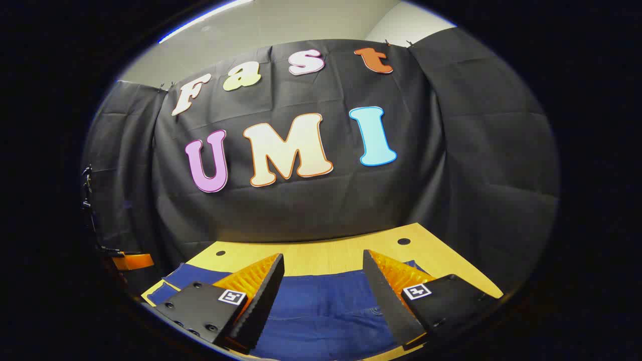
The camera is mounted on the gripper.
the point at (231, 128) camera distance:
59.3 centimeters
the point at (232, 166) depth estimate:
61.0 centimeters
the point at (456, 186) vs the point at (386, 289) nearer:
The point at (386, 289)
the point at (377, 186) depth estimate:
60.8 centimeters
distance from camera to the point at (321, 115):
58.8 centimeters
the point at (383, 134) camera distance:
58.7 centimeters
